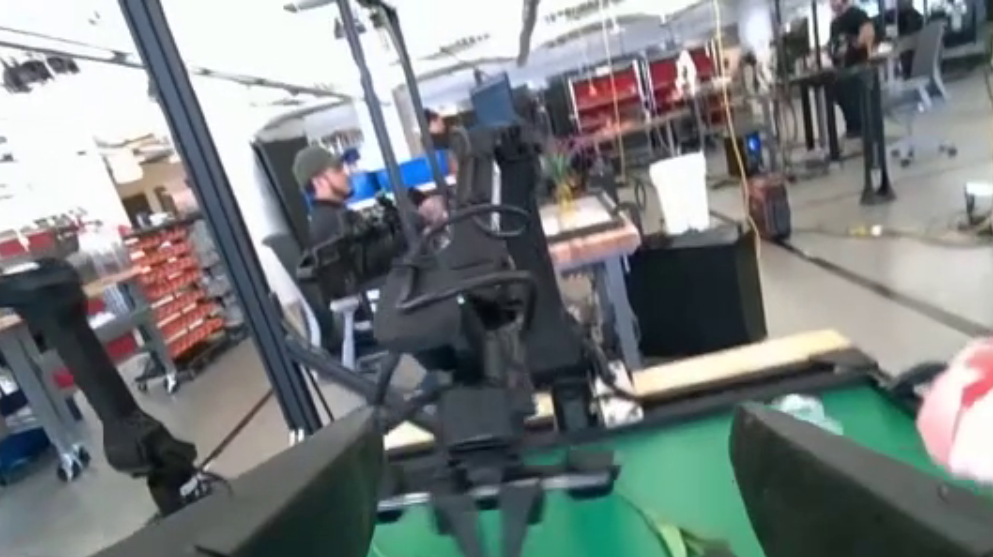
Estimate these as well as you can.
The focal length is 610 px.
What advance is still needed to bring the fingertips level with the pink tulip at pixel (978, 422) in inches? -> ~2.3 inches
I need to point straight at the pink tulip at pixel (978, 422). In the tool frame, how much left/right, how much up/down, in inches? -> Right 5.1 inches and down 1.2 inches
